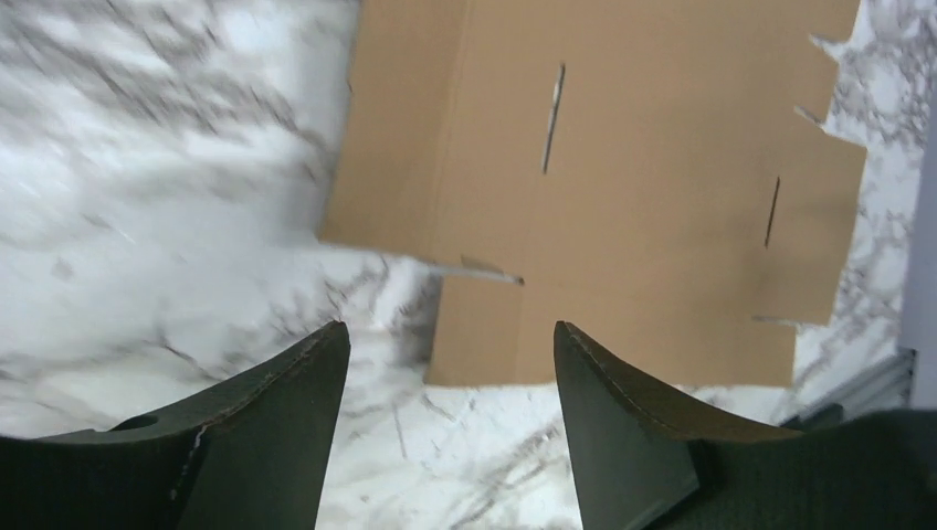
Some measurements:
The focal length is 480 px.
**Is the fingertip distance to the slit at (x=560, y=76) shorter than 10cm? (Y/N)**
N

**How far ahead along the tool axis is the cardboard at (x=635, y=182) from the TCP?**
161mm forward.

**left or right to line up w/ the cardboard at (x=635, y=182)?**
Right, judging by the image.

